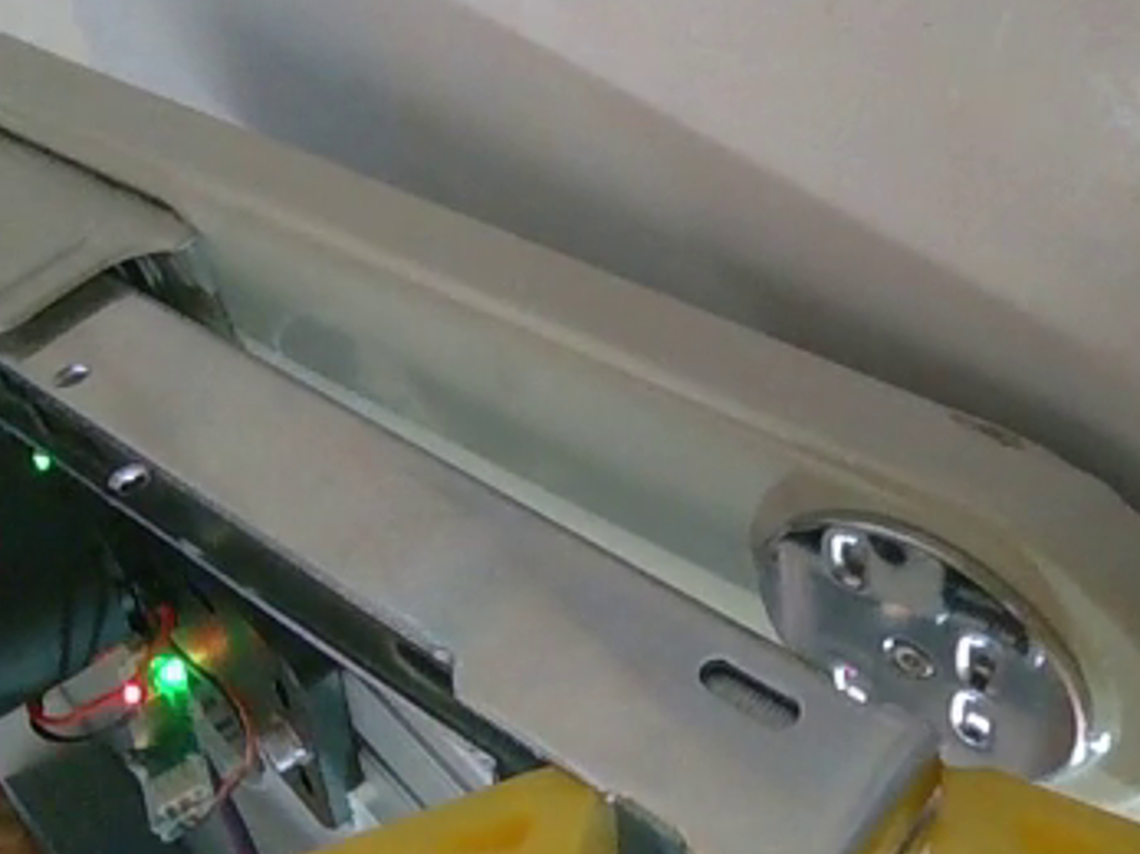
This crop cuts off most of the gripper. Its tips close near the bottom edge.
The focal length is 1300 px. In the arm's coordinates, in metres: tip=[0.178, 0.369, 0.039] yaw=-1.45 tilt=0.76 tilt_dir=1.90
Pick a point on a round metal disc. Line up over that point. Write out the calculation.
Round metal disc: pixel (914, 645)
Where the gripper would land: (777, 826)
Error right in the picture: about -0.004 m
Error up in the picture: about 0.000 m
Picture right, in the arm's axes = (cos(yaw), sin(yaw)) = (cos(-1.45), sin(-1.45)) = (0.121, -0.993)
Picture up, in the arm's axes = (-sin(yaw), cos(yaw)) = (0.993, 0.121)
Move = error right * picture right + error up * picture up = -0.004 * (0.121, -0.993) + 0.000 * (0.993, 0.121) = (0.000, 0.004) m
Goal = tip + move = (0.178, 0.369) + (0.000, 0.004) = (0.178, 0.373) m
Distance to move = sqrt(0.000^2 + 0.004^2) = 0.004 m
Already lined up (within 0.02 m)? 0.004 < 0.02, so yes
